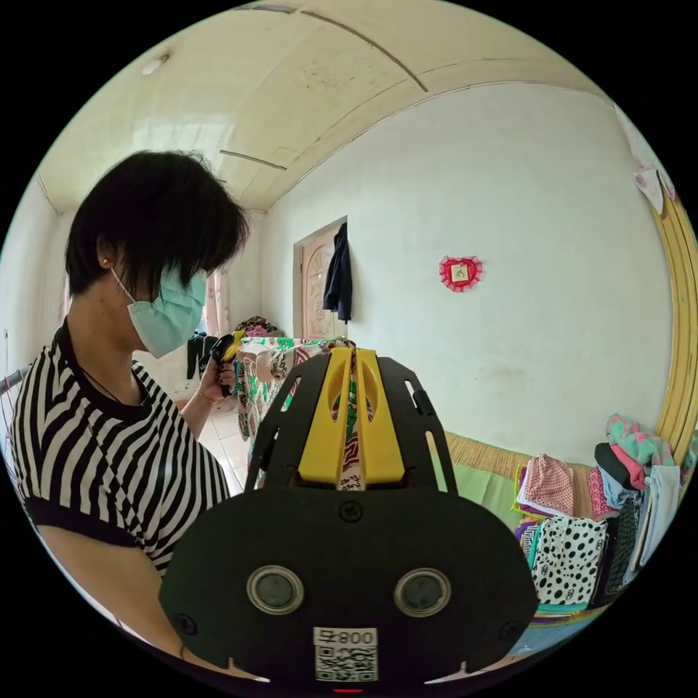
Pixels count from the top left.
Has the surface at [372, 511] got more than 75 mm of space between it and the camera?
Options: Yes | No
No
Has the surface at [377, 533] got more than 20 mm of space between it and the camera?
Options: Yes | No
Yes
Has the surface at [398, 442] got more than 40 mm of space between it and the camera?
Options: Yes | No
Yes
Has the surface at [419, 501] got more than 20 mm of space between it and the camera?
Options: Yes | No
Yes
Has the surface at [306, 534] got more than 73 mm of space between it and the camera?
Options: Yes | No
No
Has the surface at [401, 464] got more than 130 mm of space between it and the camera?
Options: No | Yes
No
